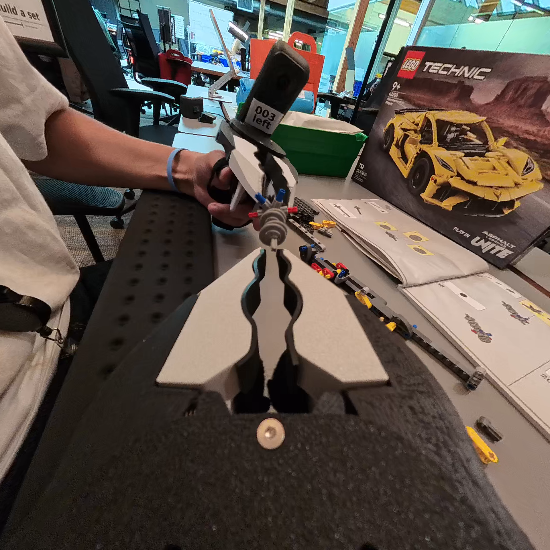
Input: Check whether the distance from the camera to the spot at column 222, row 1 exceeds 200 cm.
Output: yes
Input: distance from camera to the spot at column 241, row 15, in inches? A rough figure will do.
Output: approx. 193 in
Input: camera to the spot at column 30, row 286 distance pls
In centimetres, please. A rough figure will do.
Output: approx. 18 cm
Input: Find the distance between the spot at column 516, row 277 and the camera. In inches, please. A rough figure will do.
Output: approx. 15 in
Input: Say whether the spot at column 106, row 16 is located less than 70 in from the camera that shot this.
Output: no
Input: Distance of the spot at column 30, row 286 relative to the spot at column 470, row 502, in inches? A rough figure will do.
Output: approx. 11 in
